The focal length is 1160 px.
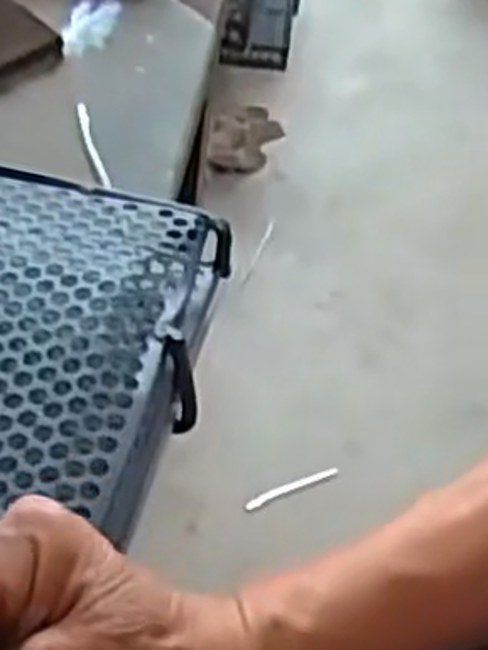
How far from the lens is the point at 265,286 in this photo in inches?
51.26

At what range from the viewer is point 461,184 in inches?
56.21

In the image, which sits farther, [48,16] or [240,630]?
[48,16]

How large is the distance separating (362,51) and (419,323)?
0.449 m

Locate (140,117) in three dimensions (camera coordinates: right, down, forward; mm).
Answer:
(-61, -121, 702)

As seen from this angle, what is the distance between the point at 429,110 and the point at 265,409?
0.523 metres

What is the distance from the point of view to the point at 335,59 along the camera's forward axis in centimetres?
154.6

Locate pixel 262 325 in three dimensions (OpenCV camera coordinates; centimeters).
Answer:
(2.0, 0.1, 126.2)

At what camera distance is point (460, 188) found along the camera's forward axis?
142.4 centimetres

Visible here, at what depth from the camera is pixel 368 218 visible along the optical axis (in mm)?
1382

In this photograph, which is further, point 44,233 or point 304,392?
point 304,392

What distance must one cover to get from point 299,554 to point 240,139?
53.5cm

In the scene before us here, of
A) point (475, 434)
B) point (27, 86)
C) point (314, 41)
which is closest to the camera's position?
point (27, 86)

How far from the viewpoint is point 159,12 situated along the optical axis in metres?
0.768

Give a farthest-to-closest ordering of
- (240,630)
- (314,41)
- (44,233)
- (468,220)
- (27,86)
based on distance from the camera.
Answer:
1. (314,41)
2. (468,220)
3. (27,86)
4. (44,233)
5. (240,630)

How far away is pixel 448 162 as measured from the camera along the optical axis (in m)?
1.446

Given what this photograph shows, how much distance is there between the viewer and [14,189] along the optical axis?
574 mm

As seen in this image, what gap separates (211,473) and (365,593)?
2.641ft

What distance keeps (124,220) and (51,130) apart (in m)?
0.168

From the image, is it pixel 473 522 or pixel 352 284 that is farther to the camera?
pixel 352 284

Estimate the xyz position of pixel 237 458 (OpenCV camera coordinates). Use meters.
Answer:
(-0.007, 0.133, 1.148)

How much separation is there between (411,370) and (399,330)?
5.1 cm

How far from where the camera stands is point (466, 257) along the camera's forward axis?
1.348 m
